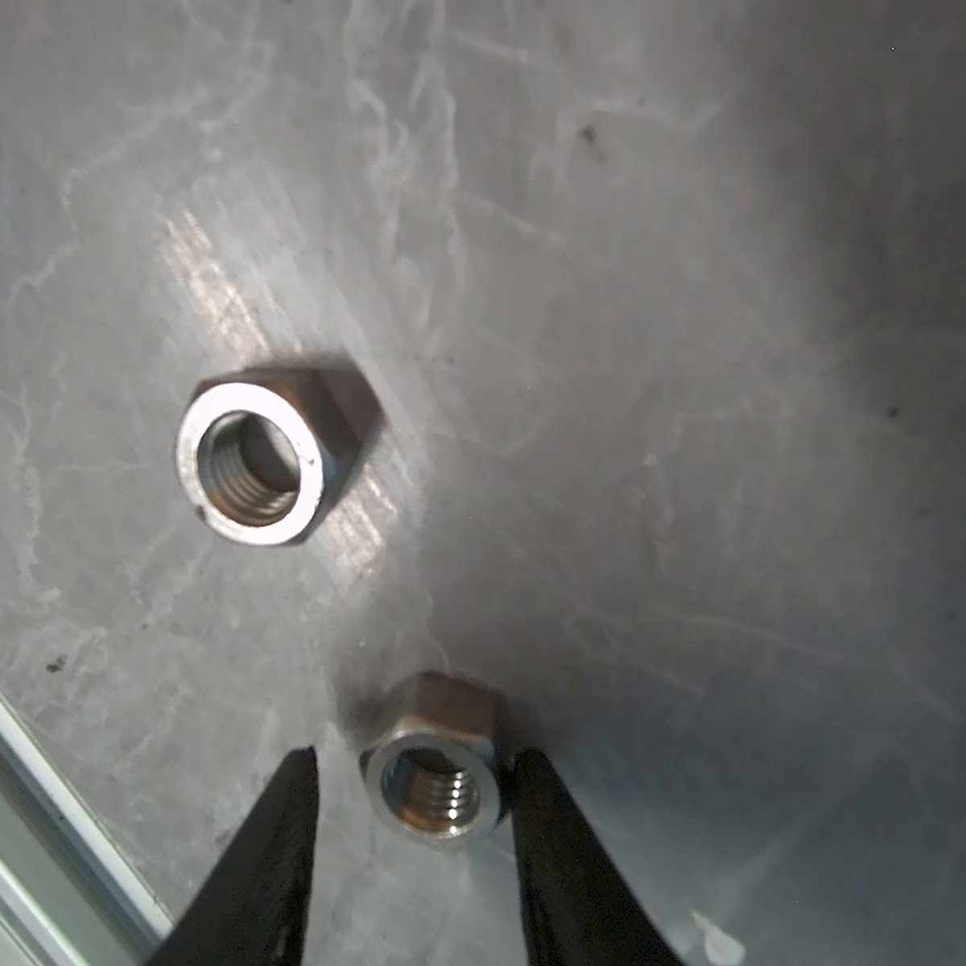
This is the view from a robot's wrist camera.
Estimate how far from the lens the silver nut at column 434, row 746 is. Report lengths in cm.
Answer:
around 8.9 centimeters
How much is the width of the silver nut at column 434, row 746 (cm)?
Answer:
around 2.4 centimeters
